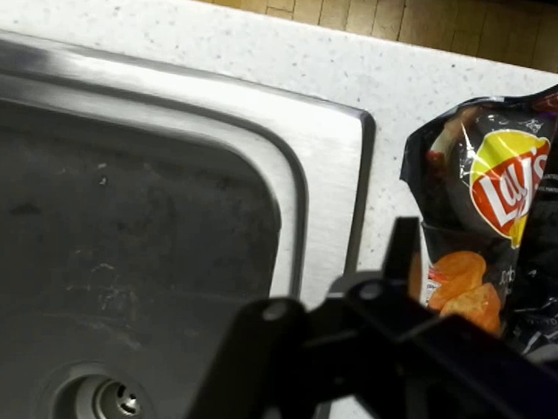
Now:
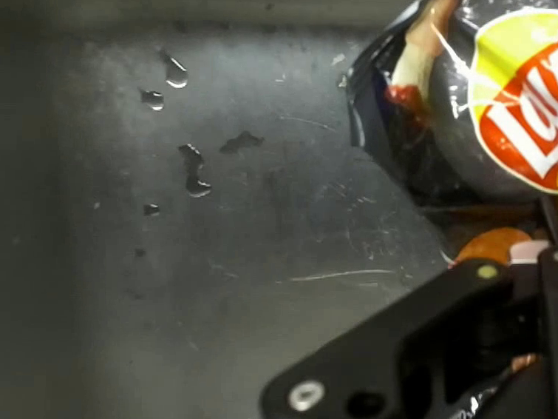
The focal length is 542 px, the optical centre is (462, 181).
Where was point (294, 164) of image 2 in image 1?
[59, 231]
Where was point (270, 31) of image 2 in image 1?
[57, 139]
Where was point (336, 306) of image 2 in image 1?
[74, 339]
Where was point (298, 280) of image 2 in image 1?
[48, 315]
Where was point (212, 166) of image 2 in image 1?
[1, 222]
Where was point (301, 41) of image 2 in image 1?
[77, 149]
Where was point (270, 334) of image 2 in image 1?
[21, 352]
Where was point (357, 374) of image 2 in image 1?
on the gripper
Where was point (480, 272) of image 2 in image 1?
on the gripper
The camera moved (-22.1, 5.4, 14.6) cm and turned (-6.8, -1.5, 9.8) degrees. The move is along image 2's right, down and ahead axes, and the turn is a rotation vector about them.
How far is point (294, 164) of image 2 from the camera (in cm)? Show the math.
Match in image 1: (59, 231)
Lens distortion: small
Without the rotation = (59, 231) rotated by (6.8, 1.5, -9.8) degrees = (93, 231)
Shift in x = 93 - 294 = -201 px
Pixels from centre = 93 - 462 = -369 px
Depth = (focal length · move right - pixels from centre · move ahead) / shift = (542 · (-22.1) - (-369) · 14.6) / (-201) = (-11978.2 - (-5387.4)) / (-201) = -6590.8 / (-201) = 32.8 cm
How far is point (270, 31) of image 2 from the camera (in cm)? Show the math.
Match in image 1: (57, 139)
Lens distortion: small
Without the rotation = (57, 139) rotated by (6.8, 1.5, -9.8) degrees = (69, 143)
Shift in x = 69 - 270 = -201 px
Pixels from centre = 69 - 462 = -393 px
Depth = (focal length · move right - pixels from centre · move ahead) / shift = (542 · (-22.1) - (-393) · 14.6) / (-201) = (-11978.2 - (-5737.8)) / (-201) = -6240.4 / (-201) = 31.0 cm
